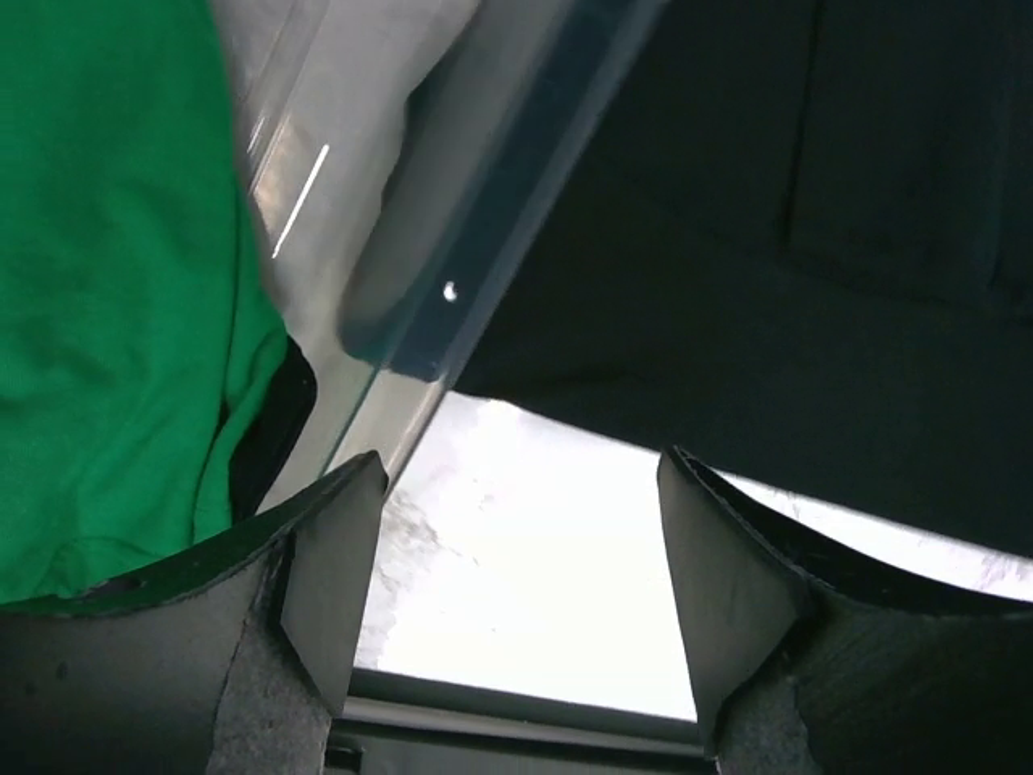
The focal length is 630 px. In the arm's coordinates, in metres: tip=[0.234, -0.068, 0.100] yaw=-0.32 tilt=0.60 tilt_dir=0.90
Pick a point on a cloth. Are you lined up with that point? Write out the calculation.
Cloth: at (146, 339)
Spot straight below the gripper: (467, 369)
Gap right in the picture ≈ -0.099 m
Gap up in the picture ≈ 0.021 m
Picture right, in the arm's axes = (cos(yaw), sin(yaw)) = (cos(-0.32), sin(-0.32)) = (0.949, -0.315)
Picture up, in the arm's axes = (-sin(yaw), cos(yaw)) = (0.315, 0.949)
Move = gap right · picture right + gap up · picture up = -0.099 · (0.949, -0.315) + 0.021 · (0.315, 0.949) = (-0.087, 0.051) m
Target = tip + move = (0.234, -0.068) + (-0.087, 0.051) = (0.147, -0.017) m
Distance to move = √((-0.087)² + 0.051²) = 0.101 m
Lined up (within 0.02 m)? 0.101 ≥ 0.02, so no
